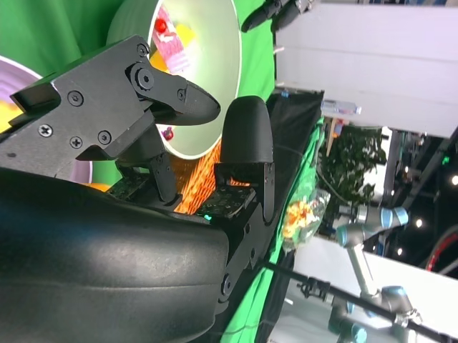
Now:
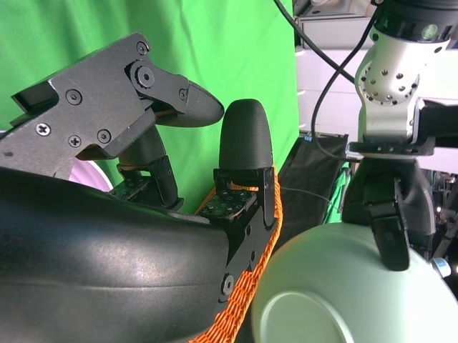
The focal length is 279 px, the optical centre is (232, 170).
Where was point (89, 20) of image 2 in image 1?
out of view
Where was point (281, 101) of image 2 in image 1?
[256, 51]
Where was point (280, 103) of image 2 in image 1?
[254, 53]
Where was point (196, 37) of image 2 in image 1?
out of view
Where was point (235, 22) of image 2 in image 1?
out of view
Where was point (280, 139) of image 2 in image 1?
[255, 91]
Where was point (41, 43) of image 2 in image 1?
out of view
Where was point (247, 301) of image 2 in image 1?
hidden
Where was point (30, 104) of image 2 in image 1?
on the gripper
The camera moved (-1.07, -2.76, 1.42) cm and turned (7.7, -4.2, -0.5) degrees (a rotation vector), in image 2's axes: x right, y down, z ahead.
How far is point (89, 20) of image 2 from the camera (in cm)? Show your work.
Match in image 1: out of view, so can't triangulate
Depth ≈ 23.6 cm
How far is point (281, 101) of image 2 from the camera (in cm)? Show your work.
Match in image 1: (256, 51)
Lens distortion: small
With the camera's turn undone = (256, 51) rotated by (-7.7, 4.2, 0.5) degrees = (276, 93)
Shift in y = 93 − 101 = -8 px, too small to triangulate
Depth ≈ 67.5 cm
